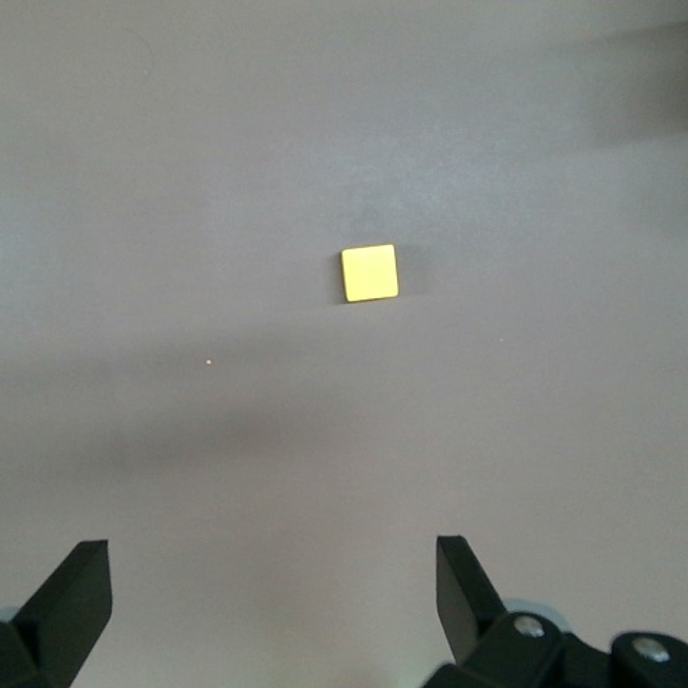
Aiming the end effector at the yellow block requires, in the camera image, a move up.
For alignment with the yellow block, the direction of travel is right.
